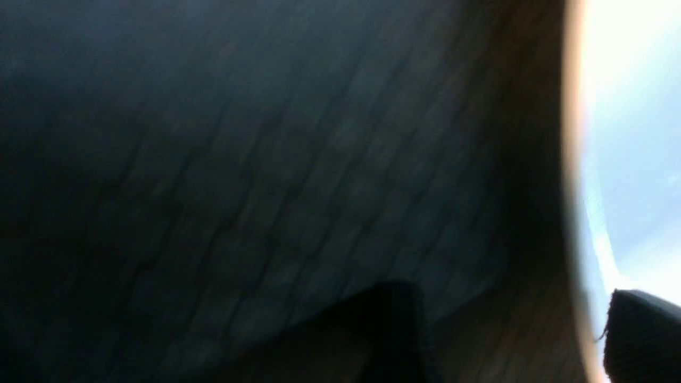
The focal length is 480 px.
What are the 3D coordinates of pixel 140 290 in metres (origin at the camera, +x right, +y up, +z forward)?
(-0.035, -0.016, 0.084)

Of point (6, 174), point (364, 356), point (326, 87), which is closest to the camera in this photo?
point (6, 174)

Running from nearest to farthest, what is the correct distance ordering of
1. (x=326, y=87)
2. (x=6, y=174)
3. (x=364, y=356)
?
(x=6, y=174) < (x=326, y=87) < (x=364, y=356)

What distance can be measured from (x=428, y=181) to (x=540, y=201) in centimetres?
3.9

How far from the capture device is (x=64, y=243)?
0.076 metres

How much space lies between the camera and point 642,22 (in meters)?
0.124

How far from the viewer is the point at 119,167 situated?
7.6 cm

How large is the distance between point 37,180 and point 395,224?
6.8 cm

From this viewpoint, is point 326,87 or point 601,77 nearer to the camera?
point 326,87

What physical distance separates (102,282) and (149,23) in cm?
4.2

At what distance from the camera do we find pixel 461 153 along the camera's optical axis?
0.110 m

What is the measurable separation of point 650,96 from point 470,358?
0.089 metres

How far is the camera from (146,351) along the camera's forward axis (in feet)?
0.288

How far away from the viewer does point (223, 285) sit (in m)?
0.091

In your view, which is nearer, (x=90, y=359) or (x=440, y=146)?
(x=90, y=359)

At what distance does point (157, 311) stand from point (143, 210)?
20 millimetres

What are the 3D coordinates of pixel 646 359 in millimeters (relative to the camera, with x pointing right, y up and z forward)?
(63, -34, 100)

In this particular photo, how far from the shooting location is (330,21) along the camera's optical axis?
0.085 meters

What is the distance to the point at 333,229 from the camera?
0.099 meters

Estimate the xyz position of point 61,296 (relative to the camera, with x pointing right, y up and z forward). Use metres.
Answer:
(-0.045, -0.016, 0.078)

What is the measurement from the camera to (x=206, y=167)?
0.082m
